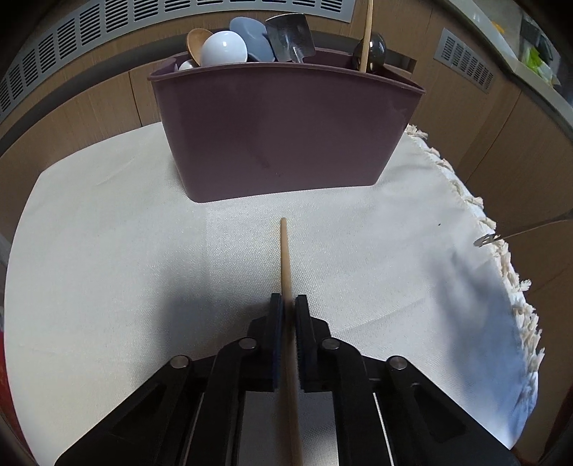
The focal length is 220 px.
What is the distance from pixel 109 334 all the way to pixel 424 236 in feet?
0.846

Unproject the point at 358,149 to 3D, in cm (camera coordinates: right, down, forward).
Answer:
(5.4, -7.1, 15.2)

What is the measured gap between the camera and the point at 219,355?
7.1cm

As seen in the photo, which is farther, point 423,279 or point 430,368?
point 423,279

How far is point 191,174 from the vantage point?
13.9 cm

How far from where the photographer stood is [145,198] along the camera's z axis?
0.526ft

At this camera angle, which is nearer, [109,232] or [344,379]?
[344,379]

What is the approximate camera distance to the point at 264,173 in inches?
6.09

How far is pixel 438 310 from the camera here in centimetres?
13.4

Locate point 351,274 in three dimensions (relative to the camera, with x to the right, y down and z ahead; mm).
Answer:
(44, 22, 144)

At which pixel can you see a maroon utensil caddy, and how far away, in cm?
(286,129), 12.5 cm

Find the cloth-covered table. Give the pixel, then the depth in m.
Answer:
(107, 251), 0.130 m

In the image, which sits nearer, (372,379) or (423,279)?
(372,379)

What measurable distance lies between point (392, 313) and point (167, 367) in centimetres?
13.4

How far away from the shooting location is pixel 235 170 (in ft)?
0.477

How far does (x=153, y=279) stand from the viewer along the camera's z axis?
0.415ft

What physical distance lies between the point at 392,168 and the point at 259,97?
17.1 cm

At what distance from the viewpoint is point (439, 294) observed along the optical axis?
14.1cm

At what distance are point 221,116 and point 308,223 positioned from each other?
0.096 metres
